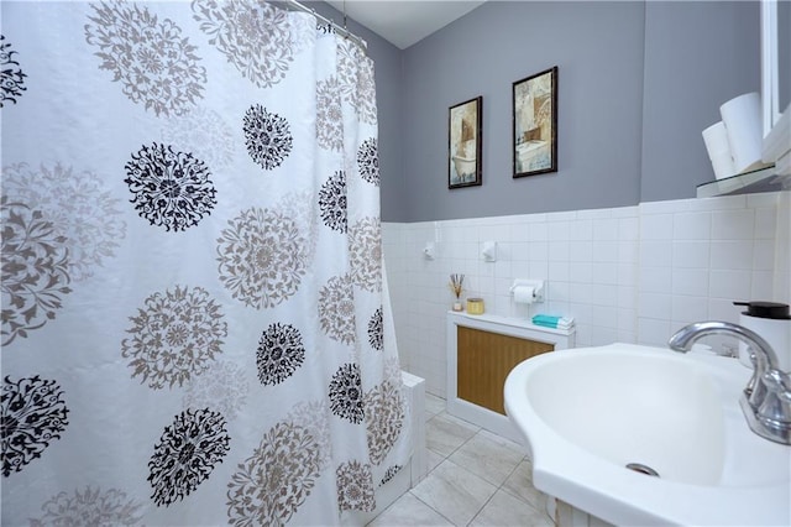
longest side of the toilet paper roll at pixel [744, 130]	11 centimeters.
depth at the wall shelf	54 centimeters.
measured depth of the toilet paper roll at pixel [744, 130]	53 centimeters.
